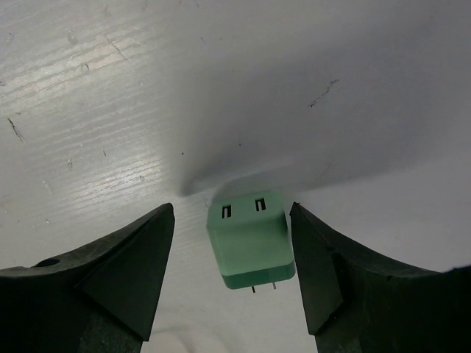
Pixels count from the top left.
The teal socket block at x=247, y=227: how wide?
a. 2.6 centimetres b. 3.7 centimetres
b. 3.7 centimetres
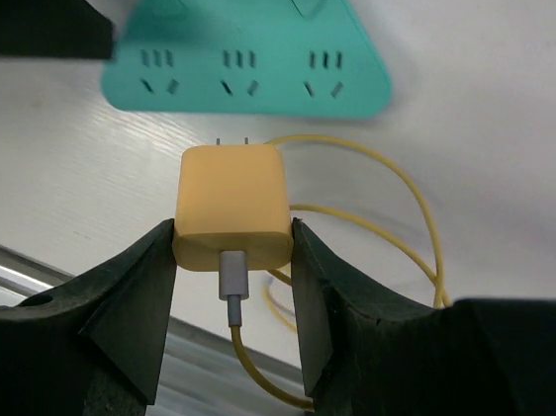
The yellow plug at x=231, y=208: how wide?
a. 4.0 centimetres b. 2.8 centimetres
a. 4.0 centimetres
